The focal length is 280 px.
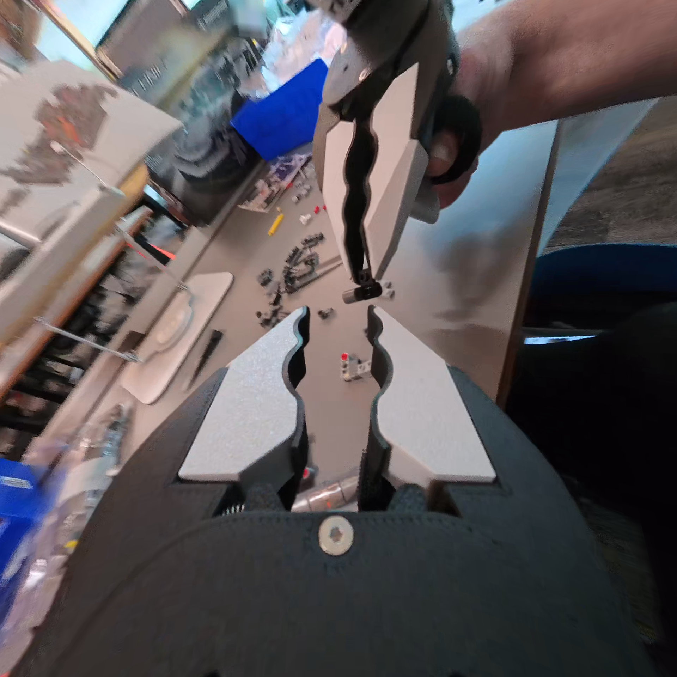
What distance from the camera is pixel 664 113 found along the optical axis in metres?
1.03

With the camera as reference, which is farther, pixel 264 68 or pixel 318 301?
pixel 264 68

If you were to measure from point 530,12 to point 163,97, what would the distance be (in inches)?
26.03

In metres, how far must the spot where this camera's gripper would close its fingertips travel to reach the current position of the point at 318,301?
0.15

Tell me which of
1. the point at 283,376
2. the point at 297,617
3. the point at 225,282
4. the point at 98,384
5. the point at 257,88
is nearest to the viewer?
the point at 297,617

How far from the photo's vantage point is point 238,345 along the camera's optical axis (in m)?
0.34

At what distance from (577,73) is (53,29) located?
8.22 metres

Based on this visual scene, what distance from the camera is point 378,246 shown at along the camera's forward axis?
0.463ft

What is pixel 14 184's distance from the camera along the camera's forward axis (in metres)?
0.32

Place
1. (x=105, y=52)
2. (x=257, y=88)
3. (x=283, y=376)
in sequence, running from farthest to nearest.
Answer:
(x=105, y=52)
(x=257, y=88)
(x=283, y=376)

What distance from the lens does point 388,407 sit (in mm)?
79

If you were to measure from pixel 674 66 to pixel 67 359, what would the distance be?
5049mm

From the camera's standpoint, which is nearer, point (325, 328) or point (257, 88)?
point (325, 328)

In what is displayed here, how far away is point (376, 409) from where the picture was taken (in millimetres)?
78

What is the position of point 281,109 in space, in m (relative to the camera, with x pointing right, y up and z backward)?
(-0.108, 0.433, -0.538)

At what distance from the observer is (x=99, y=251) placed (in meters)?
1.66

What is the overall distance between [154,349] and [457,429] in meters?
0.50

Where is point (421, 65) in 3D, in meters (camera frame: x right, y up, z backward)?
(0.039, 0.128, -0.134)

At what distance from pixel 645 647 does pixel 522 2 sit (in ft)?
1.62

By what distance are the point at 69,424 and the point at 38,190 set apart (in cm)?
40.1

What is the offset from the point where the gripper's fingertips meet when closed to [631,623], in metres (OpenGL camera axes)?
(0.273, -0.281, -0.113)

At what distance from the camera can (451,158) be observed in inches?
5.96

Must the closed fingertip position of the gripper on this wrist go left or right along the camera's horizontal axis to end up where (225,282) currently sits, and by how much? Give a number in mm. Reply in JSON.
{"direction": "left", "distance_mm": 178}

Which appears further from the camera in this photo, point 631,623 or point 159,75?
point 159,75

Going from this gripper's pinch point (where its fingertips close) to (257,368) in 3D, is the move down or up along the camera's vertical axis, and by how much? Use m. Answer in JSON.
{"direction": "down", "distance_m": 0.025}

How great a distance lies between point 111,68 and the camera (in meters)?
0.74

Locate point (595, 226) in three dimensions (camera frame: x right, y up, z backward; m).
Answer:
(0.867, 0.380, -0.960)
